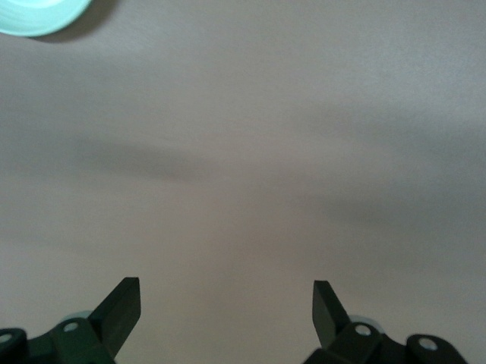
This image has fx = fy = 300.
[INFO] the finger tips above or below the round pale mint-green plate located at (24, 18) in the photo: below
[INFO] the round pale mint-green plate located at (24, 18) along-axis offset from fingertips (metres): 0.158
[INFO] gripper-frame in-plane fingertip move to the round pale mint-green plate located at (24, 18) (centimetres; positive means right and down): -21.8, -22.2
